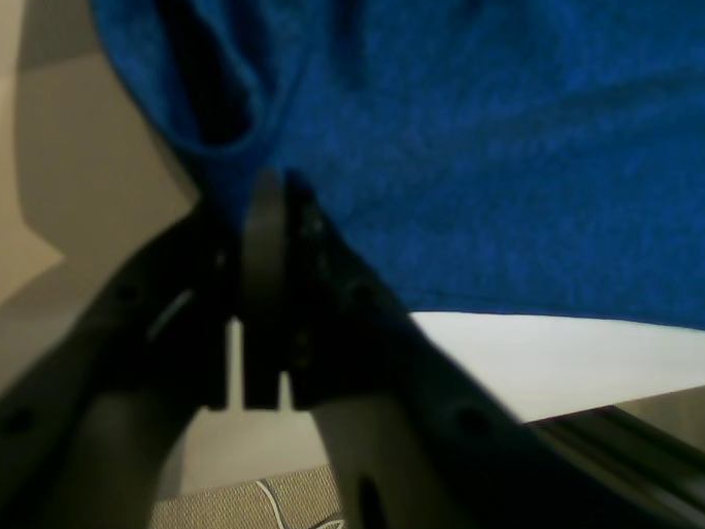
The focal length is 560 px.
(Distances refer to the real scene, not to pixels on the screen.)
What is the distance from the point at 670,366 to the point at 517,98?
11.3 cm

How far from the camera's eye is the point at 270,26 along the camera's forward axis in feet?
0.406

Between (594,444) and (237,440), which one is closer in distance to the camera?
(237,440)

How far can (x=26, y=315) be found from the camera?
0.381 ft

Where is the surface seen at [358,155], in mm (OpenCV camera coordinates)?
(1, -28, 143)

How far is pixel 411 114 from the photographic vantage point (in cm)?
14.7

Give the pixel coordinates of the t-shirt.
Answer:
(561, 87)

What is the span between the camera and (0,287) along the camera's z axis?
11.2cm

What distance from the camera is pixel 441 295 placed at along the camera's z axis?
163 mm

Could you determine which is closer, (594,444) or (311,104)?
(311,104)

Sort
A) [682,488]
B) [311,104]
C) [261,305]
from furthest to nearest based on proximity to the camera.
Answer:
[682,488] → [311,104] → [261,305]

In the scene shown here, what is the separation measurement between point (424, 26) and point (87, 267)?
104 mm

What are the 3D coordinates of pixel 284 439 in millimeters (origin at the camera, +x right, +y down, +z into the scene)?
(-20, 50, 161)

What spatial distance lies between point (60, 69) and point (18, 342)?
6.2cm

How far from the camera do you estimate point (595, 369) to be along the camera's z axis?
199mm

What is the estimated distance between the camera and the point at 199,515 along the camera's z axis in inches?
41.64

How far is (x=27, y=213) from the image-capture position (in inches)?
4.44

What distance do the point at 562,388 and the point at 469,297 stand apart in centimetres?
5.3
